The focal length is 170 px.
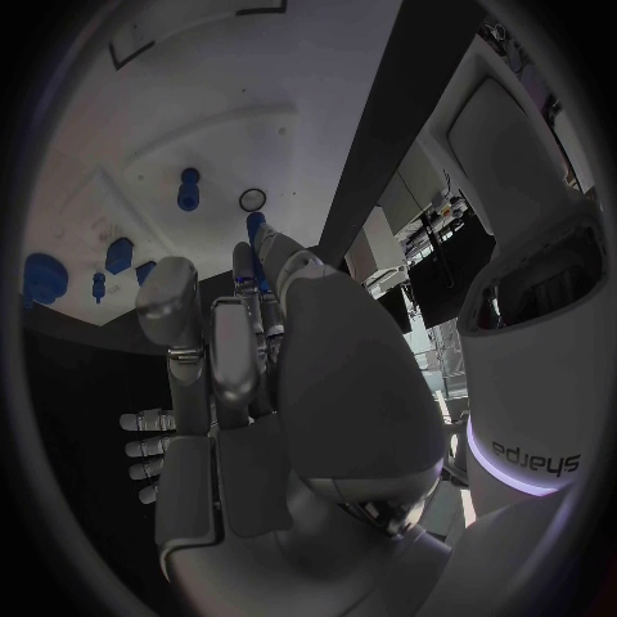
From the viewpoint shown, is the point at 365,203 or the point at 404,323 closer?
the point at 365,203

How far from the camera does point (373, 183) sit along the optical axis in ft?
0.547

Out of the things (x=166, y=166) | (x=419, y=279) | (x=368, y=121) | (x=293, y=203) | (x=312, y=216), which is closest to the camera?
(x=166, y=166)

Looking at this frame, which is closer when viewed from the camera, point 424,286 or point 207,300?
point 207,300

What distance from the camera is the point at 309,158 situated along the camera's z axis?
0.378ft

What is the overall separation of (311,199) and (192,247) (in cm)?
12.4

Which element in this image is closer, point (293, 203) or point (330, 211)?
point (293, 203)

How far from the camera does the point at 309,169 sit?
0.125m

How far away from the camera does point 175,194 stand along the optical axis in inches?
3.55

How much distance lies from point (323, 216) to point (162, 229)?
16.6 cm

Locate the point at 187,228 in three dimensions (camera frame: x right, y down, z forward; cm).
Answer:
(-10.0, -5.5, 12.1)

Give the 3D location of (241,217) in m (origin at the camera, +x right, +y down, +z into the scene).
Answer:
(-0.057, -0.065, 0.141)

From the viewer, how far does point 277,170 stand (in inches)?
4.43

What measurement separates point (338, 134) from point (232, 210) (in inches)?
3.84

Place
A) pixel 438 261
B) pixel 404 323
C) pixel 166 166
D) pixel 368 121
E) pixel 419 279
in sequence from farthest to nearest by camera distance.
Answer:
pixel 404 323
pixel 419 279
pixel 438 261
pixel 368 121
pixel 166 166

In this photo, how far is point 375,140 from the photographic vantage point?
11.6 centimetres

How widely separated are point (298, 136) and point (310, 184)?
0.047 metres

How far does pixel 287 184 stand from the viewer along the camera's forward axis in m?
0.129

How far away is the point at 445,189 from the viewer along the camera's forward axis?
1.970ft

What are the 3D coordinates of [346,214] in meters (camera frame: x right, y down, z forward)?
(0.054, -0.096, 0.205)

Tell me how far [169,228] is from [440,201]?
1.026 metres

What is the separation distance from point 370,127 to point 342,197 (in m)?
0.074

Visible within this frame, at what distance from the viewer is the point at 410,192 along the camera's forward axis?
0.780 meters
